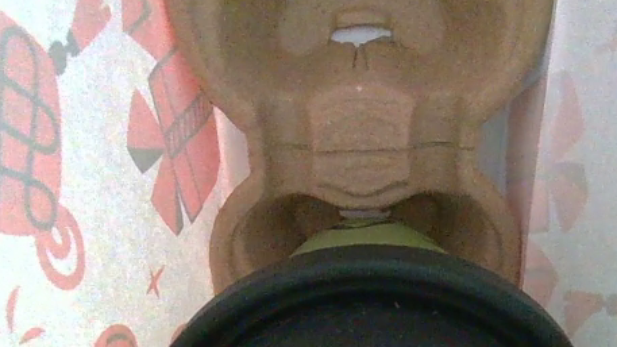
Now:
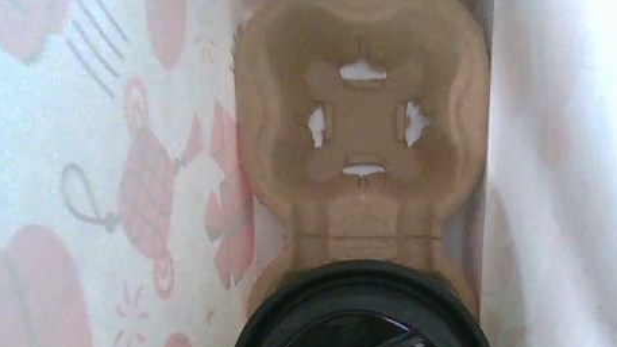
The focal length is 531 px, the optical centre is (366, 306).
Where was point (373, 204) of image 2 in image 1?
[375, 99]
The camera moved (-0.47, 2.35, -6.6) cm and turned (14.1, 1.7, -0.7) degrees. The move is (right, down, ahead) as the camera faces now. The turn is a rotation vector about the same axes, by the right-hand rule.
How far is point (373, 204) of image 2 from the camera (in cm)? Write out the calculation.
Same point in image 1: (375, 99)
Lens distortion: small
Without the rotation = (375, 99) rotated by (-14.1, -1.7, 0.7) degrees = (361, 239)
Parallax in y = 239 - 204 = 35 px
Pixels from centre = 239 - 306 = -67 px
Depth = (focal length * move down - pixels from centre * move ahead) / parallax = (531 * 2.35 - (-67) * (-6.6)) / 35 = (1247.85 - 442.2) / 35 = 805.65 / 35 = 23.0 cm
